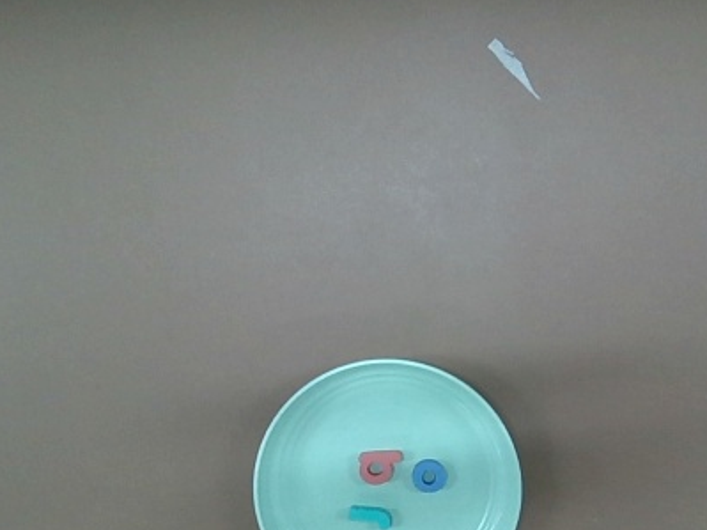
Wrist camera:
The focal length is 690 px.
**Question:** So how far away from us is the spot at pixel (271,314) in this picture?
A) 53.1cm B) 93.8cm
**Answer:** A

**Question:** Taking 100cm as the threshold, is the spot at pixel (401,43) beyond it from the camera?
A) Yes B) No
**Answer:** B

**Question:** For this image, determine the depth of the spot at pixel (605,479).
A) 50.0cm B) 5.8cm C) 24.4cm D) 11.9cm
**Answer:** A

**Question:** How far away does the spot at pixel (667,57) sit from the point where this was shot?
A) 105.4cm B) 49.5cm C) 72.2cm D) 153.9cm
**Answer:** B

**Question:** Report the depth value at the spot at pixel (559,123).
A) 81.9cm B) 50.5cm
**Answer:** B

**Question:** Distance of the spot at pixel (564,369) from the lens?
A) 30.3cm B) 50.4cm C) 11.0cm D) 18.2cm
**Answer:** B

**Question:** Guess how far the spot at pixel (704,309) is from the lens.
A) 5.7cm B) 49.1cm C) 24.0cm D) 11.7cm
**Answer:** B

